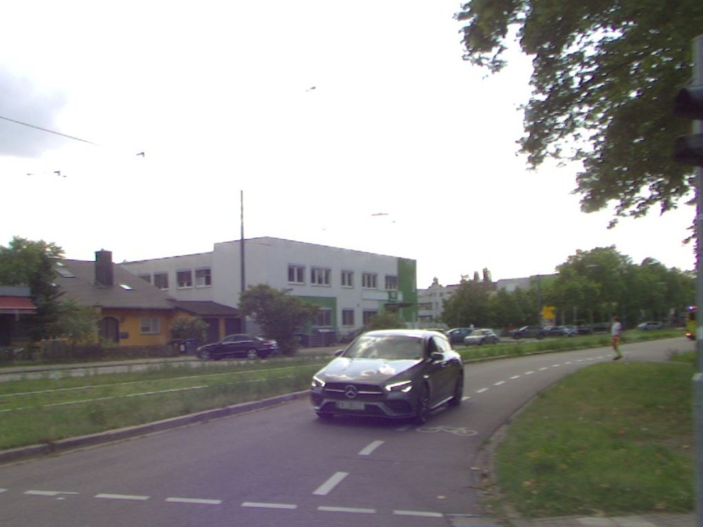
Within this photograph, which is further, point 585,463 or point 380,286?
point 380,286

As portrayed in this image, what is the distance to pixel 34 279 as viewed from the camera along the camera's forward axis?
123 ft

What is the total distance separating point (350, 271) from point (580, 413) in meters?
58.8

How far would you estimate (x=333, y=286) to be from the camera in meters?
67.1

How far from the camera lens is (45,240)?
39.8 metres

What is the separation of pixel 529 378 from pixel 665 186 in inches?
345

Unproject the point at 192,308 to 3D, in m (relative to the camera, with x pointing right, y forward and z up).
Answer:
(-12.25, 50.61, -3.32)

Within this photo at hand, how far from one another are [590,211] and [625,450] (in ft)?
55.8

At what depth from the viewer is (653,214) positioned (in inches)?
912

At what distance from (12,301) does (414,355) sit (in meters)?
30.2

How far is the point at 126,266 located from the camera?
67.9 meters

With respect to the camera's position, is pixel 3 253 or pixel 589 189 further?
pixel 3 253

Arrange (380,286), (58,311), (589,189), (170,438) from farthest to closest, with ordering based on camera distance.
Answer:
(380,286) → (58,311) → (589,189) → (170,438)

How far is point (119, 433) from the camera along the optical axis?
28.7 ft

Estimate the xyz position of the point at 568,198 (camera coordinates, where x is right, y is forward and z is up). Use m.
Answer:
(6.39, 21.51, 1.81)

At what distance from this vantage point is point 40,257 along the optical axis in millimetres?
37482

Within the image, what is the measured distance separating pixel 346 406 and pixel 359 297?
60.6 meters

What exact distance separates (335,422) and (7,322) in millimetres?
32327

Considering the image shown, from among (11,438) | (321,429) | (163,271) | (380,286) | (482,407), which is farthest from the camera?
(380,286)

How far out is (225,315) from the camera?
53099 millimetres

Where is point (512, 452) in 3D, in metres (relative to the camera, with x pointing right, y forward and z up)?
(1.81, 7.80, -2.07)

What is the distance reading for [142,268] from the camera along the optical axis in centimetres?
6651

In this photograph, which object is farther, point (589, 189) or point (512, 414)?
point (589, 189)
